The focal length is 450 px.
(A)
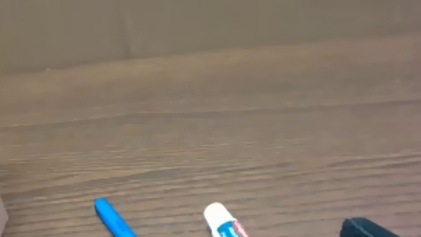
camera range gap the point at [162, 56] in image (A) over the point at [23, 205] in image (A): 24.7 cm
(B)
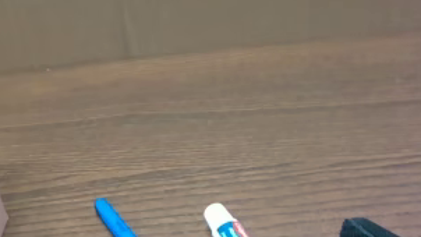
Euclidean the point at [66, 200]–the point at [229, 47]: 33.3 cm
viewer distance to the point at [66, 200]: 38.6 cm
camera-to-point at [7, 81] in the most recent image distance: 60.2 cm
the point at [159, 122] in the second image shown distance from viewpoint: 48.6 cm
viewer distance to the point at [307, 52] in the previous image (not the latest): 60.3 cm
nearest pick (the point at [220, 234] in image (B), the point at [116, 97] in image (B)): the point at [220, 234] in image (B)
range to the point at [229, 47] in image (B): 63.2 cm
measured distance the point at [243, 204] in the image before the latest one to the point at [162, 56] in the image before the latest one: 30.9 cm
